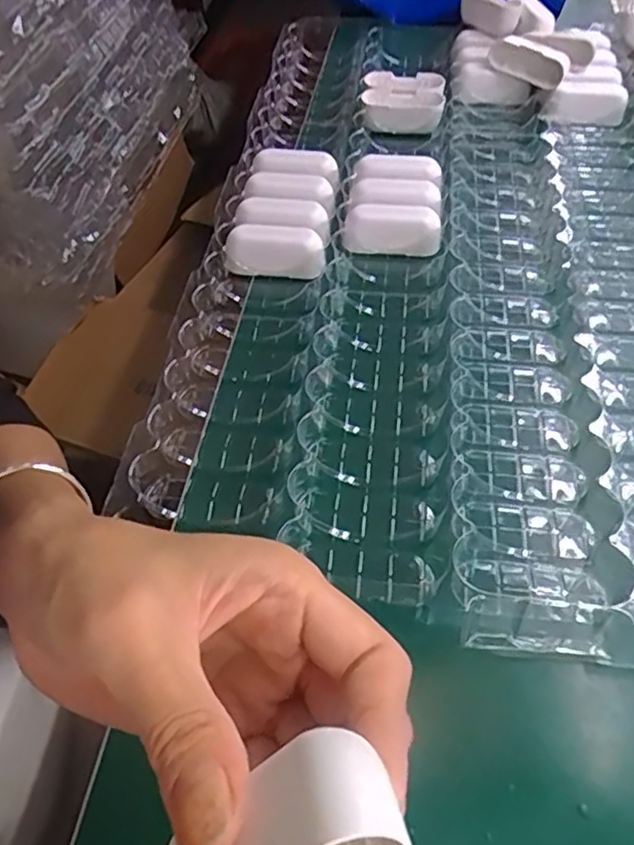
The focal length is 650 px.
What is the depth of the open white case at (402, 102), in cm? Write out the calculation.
Edge pixels: (360, 100), (445, 100)
Physical size ≈ 7.0 cm
Apparent size = 445 − 360 = 85 px
Depth = focal length × physical size ÷ apparent size = 650 × 7.0 ÷ 85 = 53.5 cm
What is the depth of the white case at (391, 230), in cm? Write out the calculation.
Edge pixels: (342, 228), (441, 234)
Physical size ≈ 6.7 cm
Apparent size = √((441 − 342)² + (234 − 228)²) = 99 px
Depth = focal length × physical size ÷ apparent size = 650 × 6.7 ÷ 99 = 44.0 cm
